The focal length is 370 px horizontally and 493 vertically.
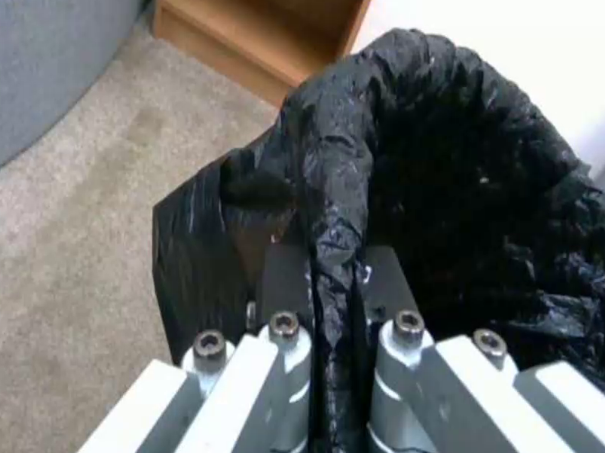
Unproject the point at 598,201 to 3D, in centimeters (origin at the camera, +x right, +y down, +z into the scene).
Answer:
(15.5, -1.0, 20.1)

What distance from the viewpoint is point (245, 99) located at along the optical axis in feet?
2.616

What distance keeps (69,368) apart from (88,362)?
1.9 cm

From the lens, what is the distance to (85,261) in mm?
443

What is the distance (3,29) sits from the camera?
0.396 metres

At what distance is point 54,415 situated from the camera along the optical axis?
34.5cm

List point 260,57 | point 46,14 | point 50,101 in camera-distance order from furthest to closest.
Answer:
1. point 260,57
2. point 50,101
3. point 46,14

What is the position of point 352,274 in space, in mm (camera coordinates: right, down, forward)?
(12, 9, 93)

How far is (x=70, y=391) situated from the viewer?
36.1 centimetres

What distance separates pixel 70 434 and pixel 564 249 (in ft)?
1.359

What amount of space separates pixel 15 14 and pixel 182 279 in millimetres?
430

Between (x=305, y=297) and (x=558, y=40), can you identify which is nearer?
(x=305, y=297)

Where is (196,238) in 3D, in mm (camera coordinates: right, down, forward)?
(-37, 3, 131)

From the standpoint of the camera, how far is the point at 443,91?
0.163 meters

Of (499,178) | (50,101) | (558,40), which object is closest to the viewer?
(499,178)

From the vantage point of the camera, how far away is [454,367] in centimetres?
6.1

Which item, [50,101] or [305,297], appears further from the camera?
[50,101]

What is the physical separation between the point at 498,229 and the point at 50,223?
48.6 cm

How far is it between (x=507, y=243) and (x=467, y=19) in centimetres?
91.8

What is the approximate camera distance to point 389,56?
0.140 meters

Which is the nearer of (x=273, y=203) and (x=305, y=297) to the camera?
(x=305, y=297)

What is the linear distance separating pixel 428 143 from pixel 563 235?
9.5 centimetres

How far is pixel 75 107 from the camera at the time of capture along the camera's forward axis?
578mm
